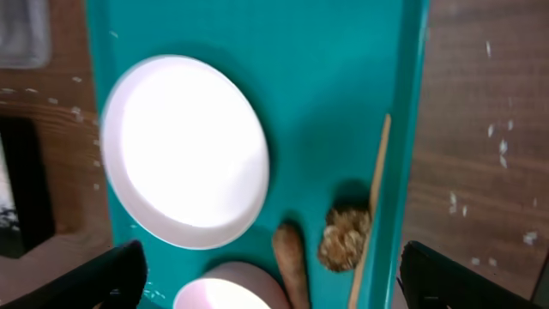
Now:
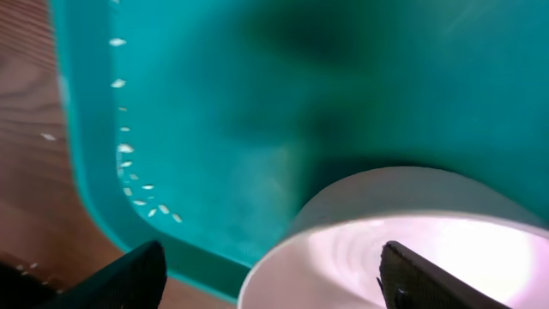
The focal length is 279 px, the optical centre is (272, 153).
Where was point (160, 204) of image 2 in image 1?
[155, 290]
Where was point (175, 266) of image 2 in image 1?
out of view
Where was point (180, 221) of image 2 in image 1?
[164, 297]
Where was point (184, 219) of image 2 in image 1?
[165, 296]
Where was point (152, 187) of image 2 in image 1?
[152, 283]
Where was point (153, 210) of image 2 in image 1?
[153, 294]
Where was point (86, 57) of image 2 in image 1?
[123, 234]
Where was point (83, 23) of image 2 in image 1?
[122, 223]
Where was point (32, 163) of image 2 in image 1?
hidden
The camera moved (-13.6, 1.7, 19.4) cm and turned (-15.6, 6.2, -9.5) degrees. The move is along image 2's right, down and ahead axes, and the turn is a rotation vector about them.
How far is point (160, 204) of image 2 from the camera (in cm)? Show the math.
Same point in image 1: (155, 290)
Lens distortion: small
With the camera's turn undone = (155, 290) rotated by (15.6, -6.2, 9.5) degrees = (114, 188)
Disparity in x = 114 - 160 = -46 px
Pixels from centre = 114 - 272 = -158 px
Depth = (focal length * move right - pixels from centre * move ahead) / disparity = (279 * (-13.6) - (-158) * 19.4) / (-46) = (-3794.4 - (-3065.2)) / (-46) = -729.2 / (-46) = 15.9 cm
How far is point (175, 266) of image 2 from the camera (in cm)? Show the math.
Same point in image 1: out of view, so can't triangulate
Depth ≈ 15.9 cm
